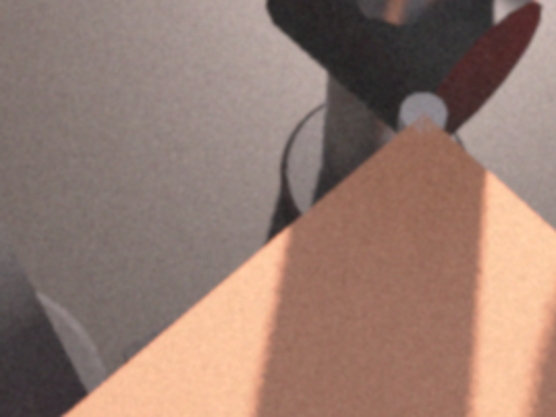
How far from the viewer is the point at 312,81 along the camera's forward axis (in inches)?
26.12

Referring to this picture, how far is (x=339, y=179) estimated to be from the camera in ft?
1.853

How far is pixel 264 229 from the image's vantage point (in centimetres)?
62.5

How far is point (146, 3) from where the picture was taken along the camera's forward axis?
0.685m

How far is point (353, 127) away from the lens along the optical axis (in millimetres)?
512

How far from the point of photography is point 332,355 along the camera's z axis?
0.367 metres

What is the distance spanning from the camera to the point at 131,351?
1.896ft
